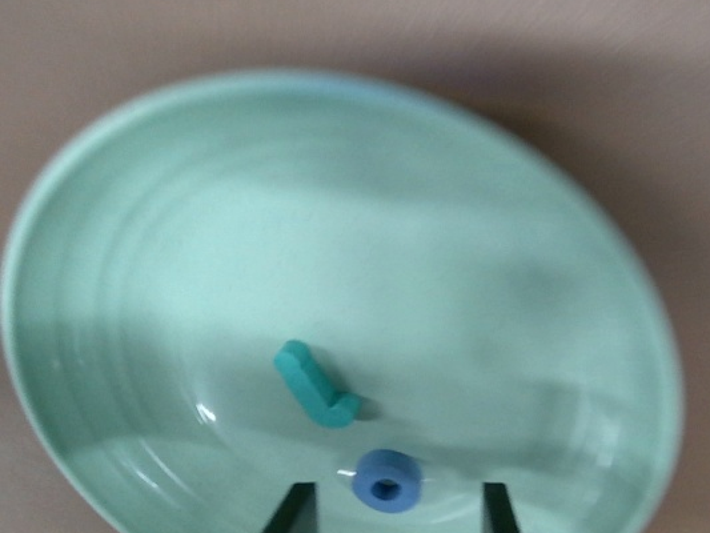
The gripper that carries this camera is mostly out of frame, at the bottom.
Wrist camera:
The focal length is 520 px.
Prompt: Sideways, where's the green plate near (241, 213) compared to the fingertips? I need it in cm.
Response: 4.3 to the left

